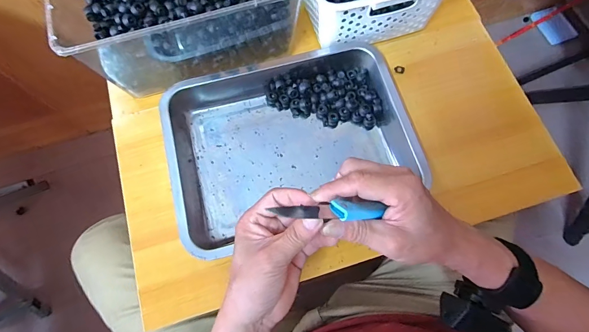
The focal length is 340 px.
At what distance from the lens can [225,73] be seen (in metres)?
0.50

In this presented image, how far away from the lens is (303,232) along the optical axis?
0.952ft

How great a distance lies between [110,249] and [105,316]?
9.2cm

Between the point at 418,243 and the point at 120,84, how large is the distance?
0.42 metres

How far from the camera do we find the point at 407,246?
281mm

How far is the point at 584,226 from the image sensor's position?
0.84 meters

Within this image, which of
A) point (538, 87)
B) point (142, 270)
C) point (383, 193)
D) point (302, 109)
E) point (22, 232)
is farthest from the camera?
point (538, 87)

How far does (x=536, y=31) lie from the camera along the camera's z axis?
3.585ft

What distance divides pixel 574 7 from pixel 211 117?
4.224 feet

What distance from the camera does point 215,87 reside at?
0.49m

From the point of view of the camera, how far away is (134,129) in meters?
0.49

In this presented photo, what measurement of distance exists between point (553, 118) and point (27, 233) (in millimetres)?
1616

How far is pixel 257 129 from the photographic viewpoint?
48.4cm

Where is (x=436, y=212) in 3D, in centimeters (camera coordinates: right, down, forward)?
(12.0, 3.9, 28.5)

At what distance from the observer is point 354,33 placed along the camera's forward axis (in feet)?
1.58

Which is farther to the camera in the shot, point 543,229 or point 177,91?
point 543,229

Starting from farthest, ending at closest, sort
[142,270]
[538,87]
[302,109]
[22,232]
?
[538,87] > [22,232] > [302,109] > [142,270]

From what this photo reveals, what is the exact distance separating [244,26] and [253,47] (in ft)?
0.10

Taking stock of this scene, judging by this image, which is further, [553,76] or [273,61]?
[553,76]

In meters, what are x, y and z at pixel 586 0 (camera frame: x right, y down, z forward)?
(0.937, -0.530, 1.083)

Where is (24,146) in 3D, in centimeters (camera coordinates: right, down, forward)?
(-75.6, -5.5, 94.4)

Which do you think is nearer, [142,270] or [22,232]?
[142,270]

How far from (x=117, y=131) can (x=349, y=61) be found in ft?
1.17
